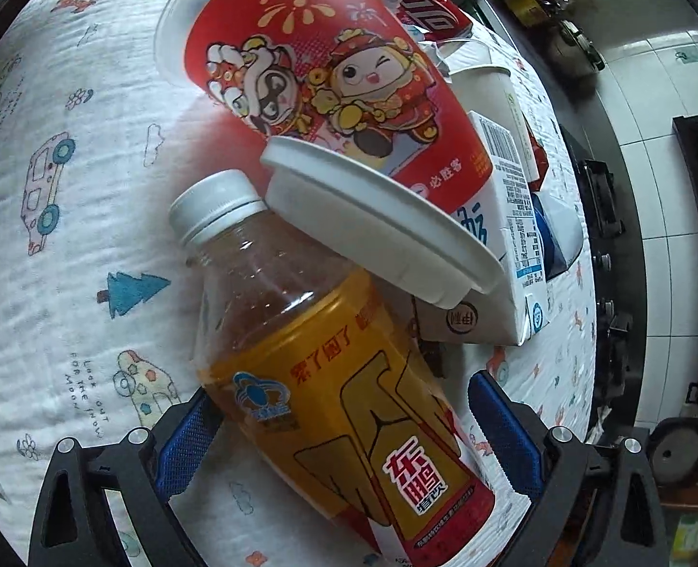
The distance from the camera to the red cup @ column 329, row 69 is 2.7 inches.
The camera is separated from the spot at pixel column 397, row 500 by 3.2 inches.
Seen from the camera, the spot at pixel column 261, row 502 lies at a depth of 4.9 inches.
